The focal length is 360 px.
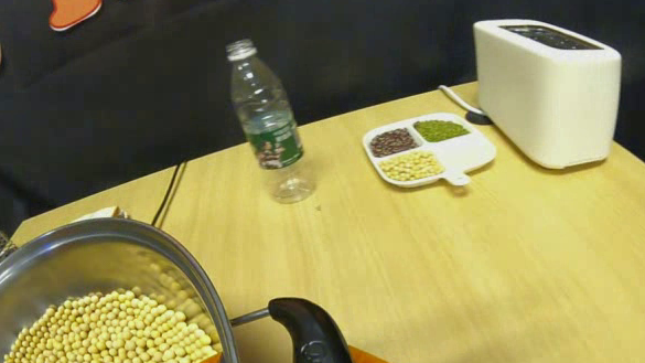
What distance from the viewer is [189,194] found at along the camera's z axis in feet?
1.74

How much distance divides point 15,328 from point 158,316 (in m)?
0.14

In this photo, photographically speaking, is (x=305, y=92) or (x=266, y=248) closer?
(x=266, y=248)

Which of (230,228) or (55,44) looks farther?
(55,44)

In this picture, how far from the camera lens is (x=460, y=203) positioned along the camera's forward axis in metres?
0.38

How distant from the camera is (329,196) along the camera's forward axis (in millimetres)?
446

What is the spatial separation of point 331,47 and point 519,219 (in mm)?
495

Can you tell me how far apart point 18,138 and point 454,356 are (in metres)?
0.92

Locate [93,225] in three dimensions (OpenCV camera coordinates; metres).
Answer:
(-0.140, 0.030, 0.183)

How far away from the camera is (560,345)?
0.20 metres

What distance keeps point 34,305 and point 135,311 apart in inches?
3.85

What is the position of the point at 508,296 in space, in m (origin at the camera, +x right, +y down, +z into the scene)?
(0.165, 0.108, 0.261)

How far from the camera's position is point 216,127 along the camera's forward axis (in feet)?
2.26

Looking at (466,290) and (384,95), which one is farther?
(384,95)

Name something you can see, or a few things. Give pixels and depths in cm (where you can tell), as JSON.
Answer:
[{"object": "white toaster", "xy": [548, 91], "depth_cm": 30.8}, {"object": "water bottle", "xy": [267, 124]}]

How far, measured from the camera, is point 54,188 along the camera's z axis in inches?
27.10

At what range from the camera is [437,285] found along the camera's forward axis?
29.5 centimetres

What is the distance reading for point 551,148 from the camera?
1.143 feet
